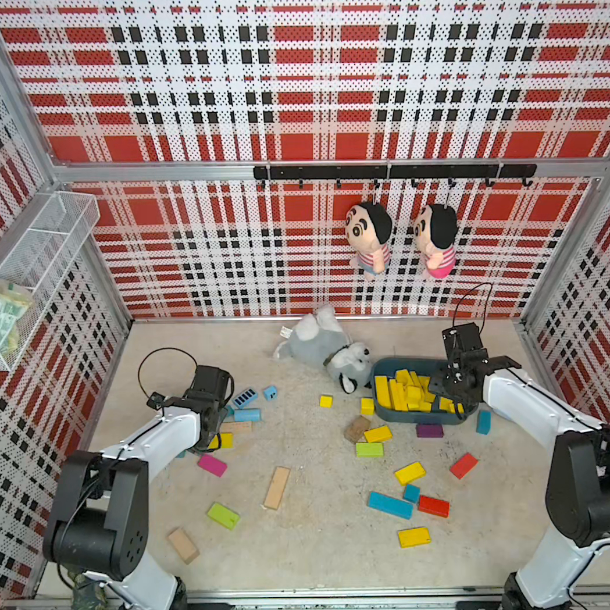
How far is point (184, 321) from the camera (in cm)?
128.1
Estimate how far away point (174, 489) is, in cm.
91.4
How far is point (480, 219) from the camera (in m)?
1.041
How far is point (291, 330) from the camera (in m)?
1.089
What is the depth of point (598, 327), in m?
0.988
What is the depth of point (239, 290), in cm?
122.3
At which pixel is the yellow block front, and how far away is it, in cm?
(416, 536), 84.6 cm
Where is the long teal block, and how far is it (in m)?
(383, 502), 0.892 m
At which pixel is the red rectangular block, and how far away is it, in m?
(439, 508), 0.886 m
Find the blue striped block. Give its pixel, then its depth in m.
(246, 395), 1.054 m
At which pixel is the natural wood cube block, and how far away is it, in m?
(182, 542), 0.825 m
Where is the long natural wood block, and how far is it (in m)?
(273, 499), 0.892 m
